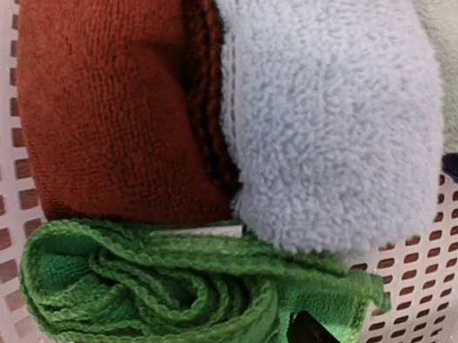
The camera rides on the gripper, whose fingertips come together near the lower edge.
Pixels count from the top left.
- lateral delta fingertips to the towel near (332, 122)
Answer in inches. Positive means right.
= 0.9
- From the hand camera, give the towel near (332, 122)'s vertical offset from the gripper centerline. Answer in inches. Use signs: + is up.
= 3.0
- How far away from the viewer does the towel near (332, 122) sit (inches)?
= 2.0
